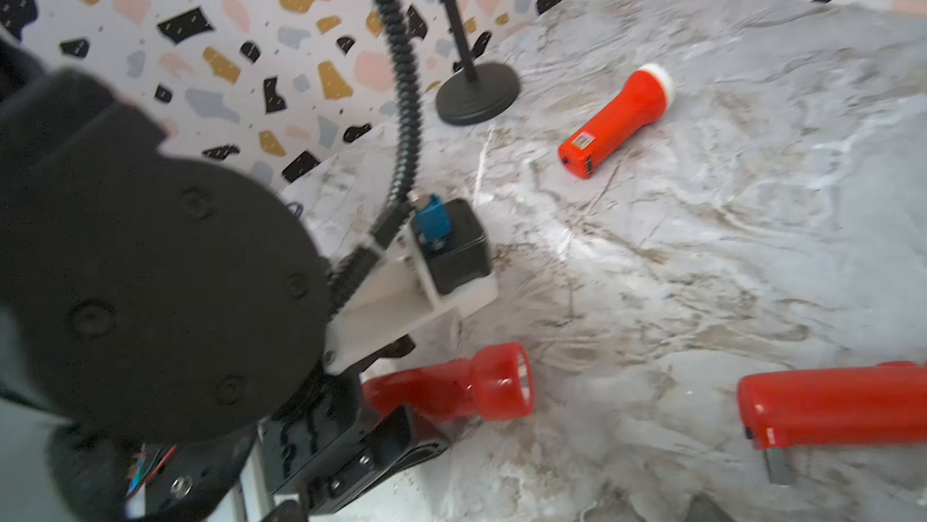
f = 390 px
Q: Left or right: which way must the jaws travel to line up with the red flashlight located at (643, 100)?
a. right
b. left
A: a
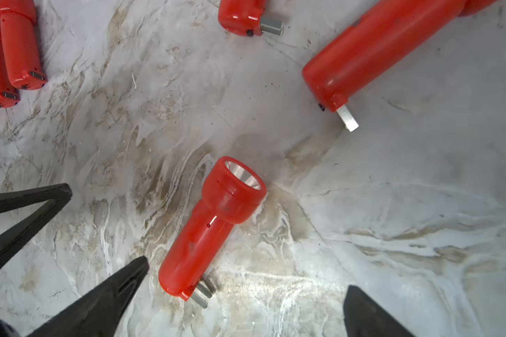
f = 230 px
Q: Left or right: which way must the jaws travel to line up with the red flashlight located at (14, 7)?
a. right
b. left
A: b
